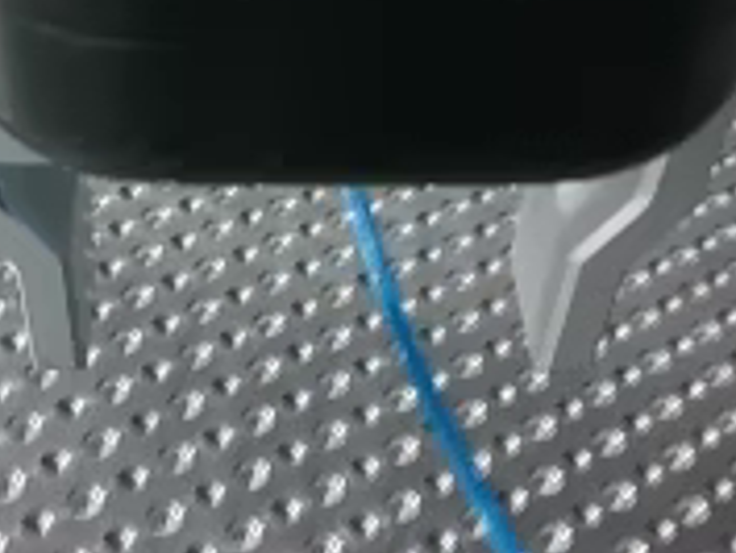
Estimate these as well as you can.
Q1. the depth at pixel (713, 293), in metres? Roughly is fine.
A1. Roughly 0.44 metres from the viewpoint.

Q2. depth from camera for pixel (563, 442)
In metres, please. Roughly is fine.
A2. Roughly 0.37 metres.

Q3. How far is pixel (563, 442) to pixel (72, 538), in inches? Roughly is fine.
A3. I'd say 6 inches.

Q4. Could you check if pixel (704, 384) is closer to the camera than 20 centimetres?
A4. nope

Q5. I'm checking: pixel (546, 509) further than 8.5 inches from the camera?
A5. yep

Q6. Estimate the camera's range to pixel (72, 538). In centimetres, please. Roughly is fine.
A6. It's about 30 centimetres away.

